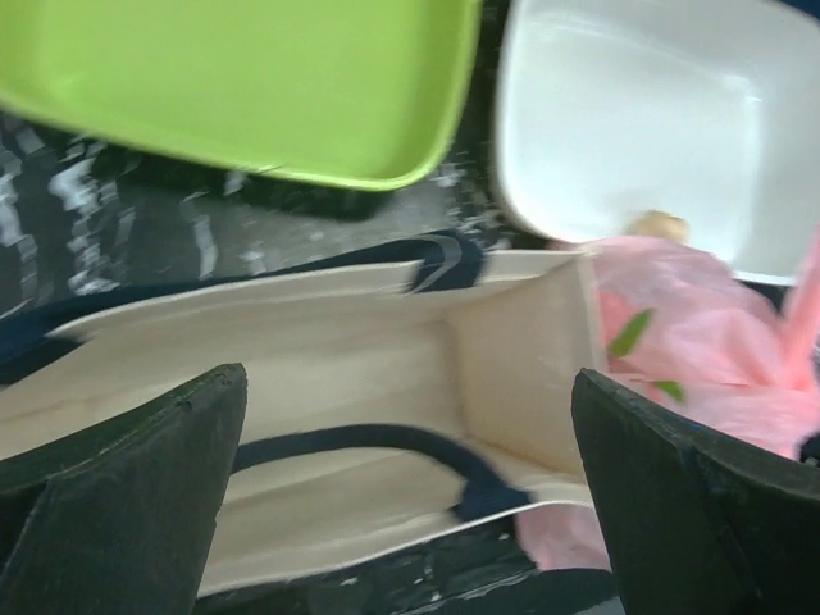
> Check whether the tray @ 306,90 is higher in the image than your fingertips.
Yep
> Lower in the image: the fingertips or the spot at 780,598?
The spot at 780,598
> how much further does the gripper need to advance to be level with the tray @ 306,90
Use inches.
Approx. 15.1 in
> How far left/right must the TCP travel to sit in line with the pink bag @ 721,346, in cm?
20.5 cm to the right
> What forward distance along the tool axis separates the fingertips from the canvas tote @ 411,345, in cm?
Approx. 22.0 cm
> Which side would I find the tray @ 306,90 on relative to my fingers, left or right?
Left
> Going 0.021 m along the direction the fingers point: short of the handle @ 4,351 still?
Yep
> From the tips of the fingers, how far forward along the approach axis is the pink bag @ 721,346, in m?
Approx. 0.134 m
